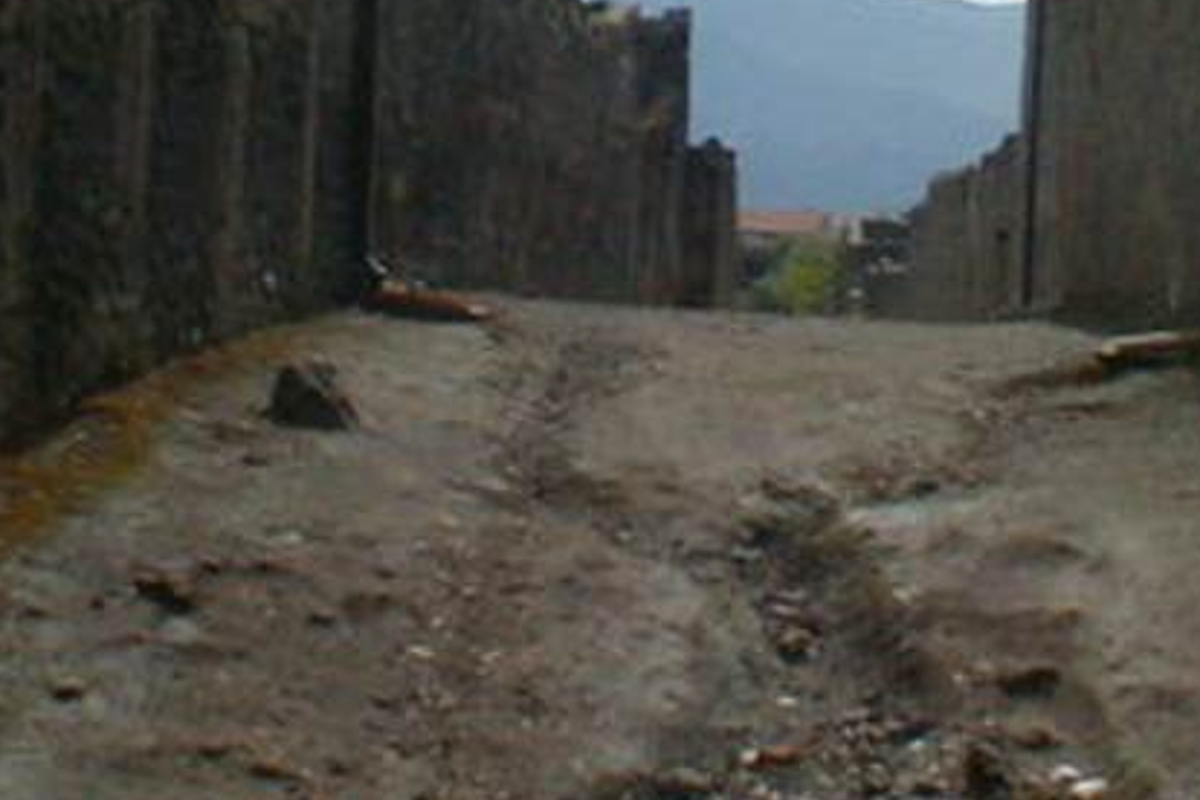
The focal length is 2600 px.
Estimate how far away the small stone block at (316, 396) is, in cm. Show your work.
Opposite edges: (264, 413), (357, 413)
Actual span: about 28.3 cm
Apparent span = 357 - 264 = 93 px
Distance = focal length * actual span / apparent span = 2600 * 28.3 / 93 = 791.2 cm
